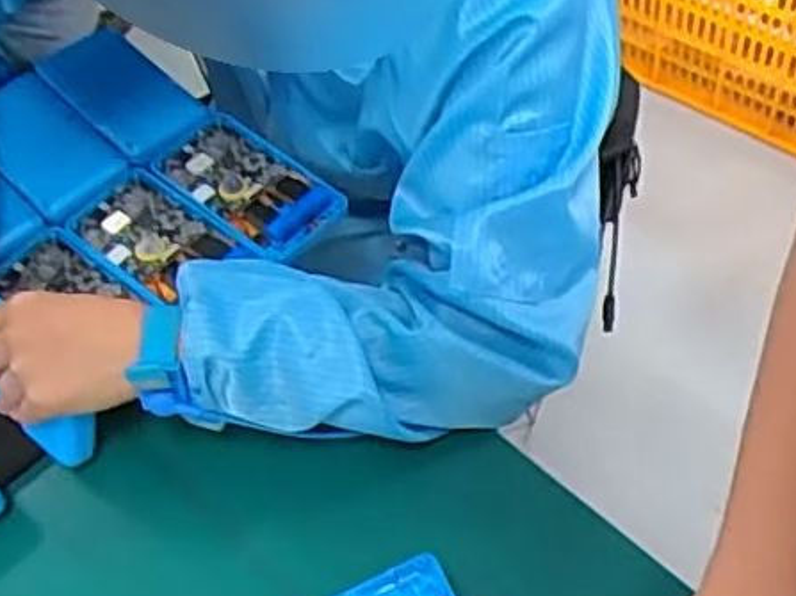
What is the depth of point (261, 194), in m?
0.707
